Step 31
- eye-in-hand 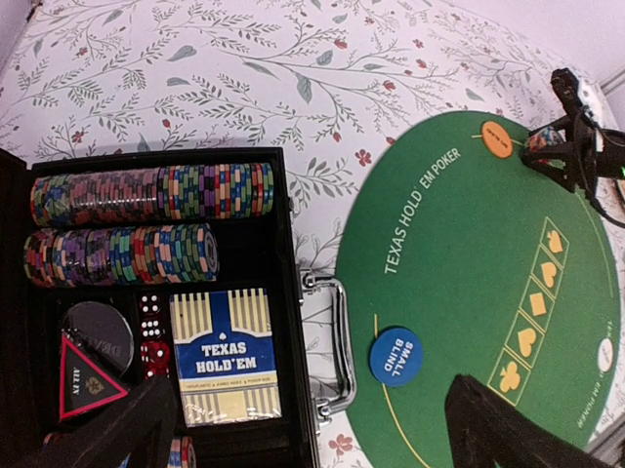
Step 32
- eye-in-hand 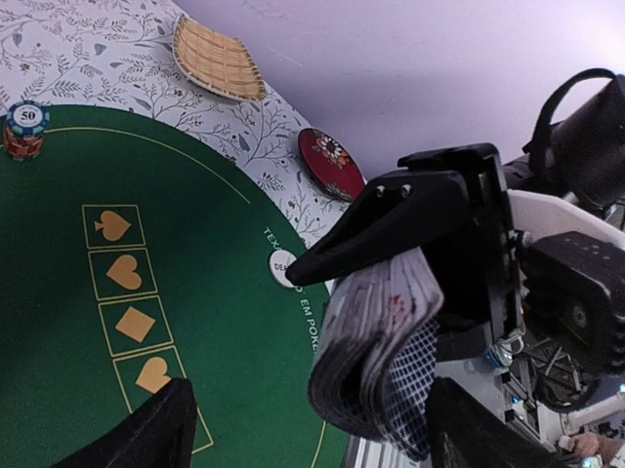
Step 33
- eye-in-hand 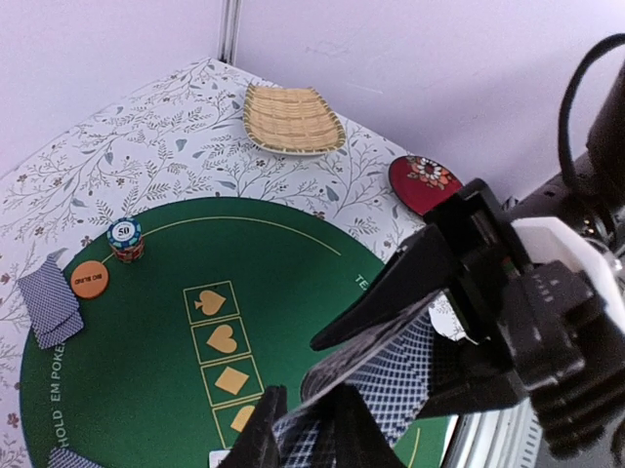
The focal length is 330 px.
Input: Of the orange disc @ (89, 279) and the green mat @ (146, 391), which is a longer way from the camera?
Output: orange disc
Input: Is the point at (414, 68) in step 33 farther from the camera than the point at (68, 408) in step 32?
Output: yes
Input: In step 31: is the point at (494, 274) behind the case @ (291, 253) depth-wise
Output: yes
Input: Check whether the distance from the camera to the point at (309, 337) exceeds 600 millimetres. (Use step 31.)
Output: no
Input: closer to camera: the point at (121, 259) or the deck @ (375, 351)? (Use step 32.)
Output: deck @ (375, 351)
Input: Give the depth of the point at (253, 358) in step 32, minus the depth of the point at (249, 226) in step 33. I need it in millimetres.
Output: -129
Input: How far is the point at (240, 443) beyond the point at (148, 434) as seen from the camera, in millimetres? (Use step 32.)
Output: 176
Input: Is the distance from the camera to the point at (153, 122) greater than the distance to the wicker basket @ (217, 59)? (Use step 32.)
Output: no
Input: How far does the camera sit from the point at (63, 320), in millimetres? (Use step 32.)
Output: 192
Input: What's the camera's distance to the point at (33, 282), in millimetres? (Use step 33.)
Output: 297
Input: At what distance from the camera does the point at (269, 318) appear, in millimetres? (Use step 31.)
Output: 212
